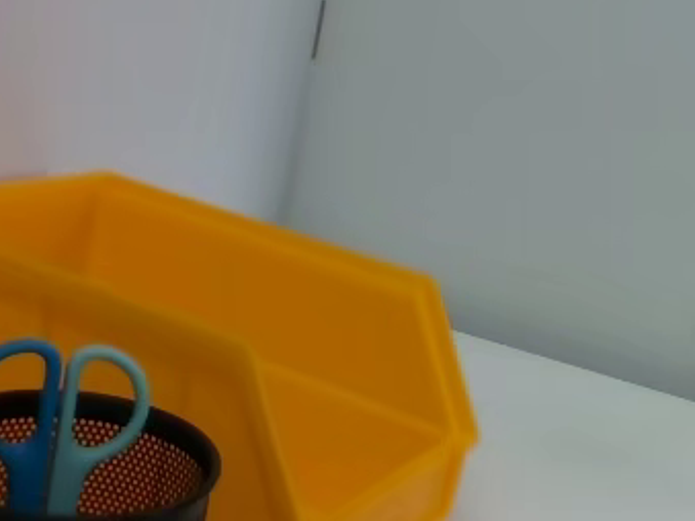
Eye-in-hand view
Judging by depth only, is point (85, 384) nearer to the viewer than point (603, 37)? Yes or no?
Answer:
Yes
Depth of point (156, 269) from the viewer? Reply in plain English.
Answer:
The depth is 589 millimetres.
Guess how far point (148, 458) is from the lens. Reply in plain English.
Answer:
Somewhere near 389 millimetres.
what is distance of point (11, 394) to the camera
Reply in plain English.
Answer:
It's about 383 millimetres away.
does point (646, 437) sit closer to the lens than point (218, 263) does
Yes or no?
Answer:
No
